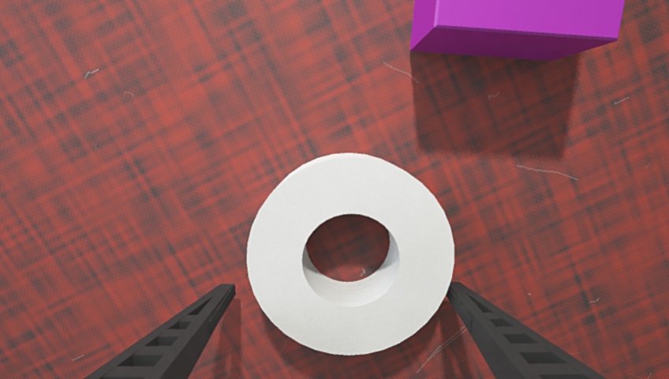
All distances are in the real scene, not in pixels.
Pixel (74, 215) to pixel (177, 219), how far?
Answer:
approx. 3.8 centimetres
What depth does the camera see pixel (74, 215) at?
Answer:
approx. 12.9 centimetres
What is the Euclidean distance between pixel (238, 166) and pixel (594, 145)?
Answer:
approx. 13.0 centimetres
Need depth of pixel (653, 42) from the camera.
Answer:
approx. 12.1 centimetres
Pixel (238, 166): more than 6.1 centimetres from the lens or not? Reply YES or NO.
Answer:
YES
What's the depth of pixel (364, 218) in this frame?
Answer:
approx. 13.1 centimetres
